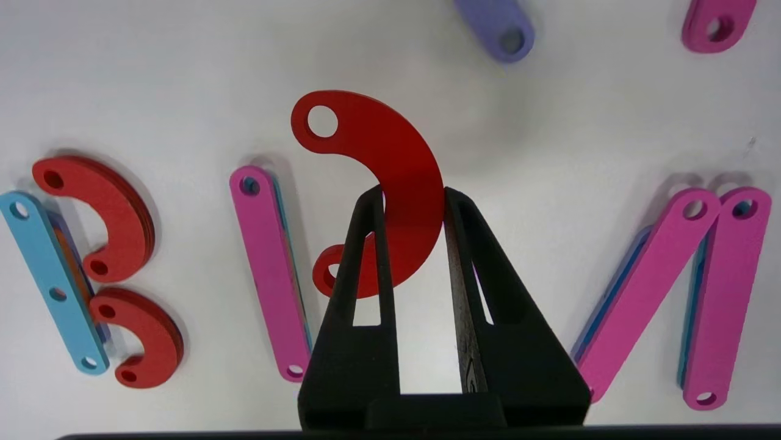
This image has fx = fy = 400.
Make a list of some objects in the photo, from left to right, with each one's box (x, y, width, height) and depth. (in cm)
light blue flat bar: [0, 191, 109, 184]; 19.9 cm
pink flat bar: [229, 166, 82, 216]; 18.9 cm
purple flat bar: [455, 0, 79, 64]; 14.9 cm
pink flat bar: [578, 189, 143, 213]; 17.2 cm
pink flat bar: [682, 0, 74, 53]; 14.7 cm
pink flat bar: [683, 188, 89, 222]; 17.1 cm

